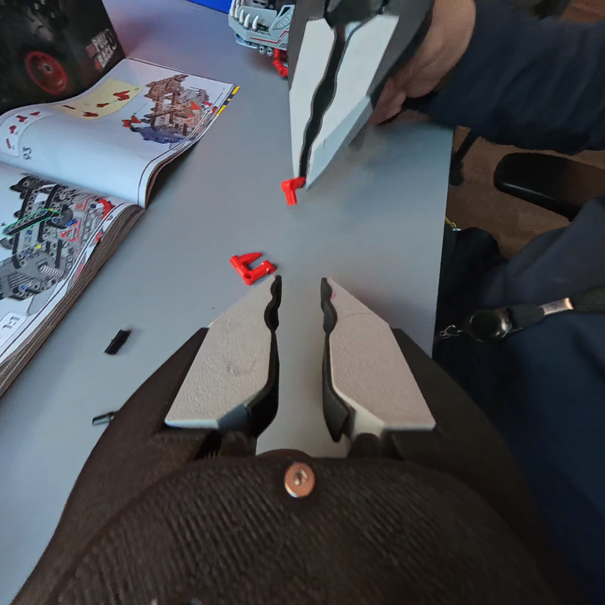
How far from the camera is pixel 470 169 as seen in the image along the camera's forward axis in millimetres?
1311

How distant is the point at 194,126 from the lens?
247mm

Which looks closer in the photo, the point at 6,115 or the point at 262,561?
the point at 262,561

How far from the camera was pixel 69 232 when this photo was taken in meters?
0.170

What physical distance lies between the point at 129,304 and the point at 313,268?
128 millimetres

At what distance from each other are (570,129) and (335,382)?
1.194ft

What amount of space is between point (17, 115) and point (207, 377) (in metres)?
0.288

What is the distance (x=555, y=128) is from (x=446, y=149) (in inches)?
3.93

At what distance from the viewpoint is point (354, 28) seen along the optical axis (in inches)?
6.76

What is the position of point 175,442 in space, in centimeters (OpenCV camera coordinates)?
(-3.0, 3.3, 6.0)

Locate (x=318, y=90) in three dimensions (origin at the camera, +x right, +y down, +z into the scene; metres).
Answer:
(0.010, -0.141, 0.169)

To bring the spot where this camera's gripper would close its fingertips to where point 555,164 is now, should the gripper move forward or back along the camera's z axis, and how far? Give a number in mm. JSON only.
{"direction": "forward", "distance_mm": 177}

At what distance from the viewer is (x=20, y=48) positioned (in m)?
0.198

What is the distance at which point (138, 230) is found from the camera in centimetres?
19.3

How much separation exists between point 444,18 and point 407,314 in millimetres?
221

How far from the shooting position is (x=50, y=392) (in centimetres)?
14.3

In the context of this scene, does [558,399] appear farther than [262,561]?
Yes

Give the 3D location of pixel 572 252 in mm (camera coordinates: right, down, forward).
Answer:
(203, -38, 191)

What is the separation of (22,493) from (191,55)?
1.379 feet

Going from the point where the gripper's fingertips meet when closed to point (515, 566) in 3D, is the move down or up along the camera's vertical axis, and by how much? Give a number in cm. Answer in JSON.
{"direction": "down", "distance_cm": 5.7}

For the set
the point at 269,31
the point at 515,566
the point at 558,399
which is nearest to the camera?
the point at 515,566

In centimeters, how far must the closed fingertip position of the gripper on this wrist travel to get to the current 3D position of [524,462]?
19.2

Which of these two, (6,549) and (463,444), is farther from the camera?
(6,549)

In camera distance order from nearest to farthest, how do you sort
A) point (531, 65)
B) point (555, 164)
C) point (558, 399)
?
point (558, 399) < point (531, 65) < point (555, 164)

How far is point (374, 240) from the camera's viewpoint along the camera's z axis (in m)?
0.209

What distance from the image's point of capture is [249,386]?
2.86 inches

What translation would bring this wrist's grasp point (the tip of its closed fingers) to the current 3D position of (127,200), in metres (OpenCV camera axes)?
(-0.138, -0.065, 0.047)
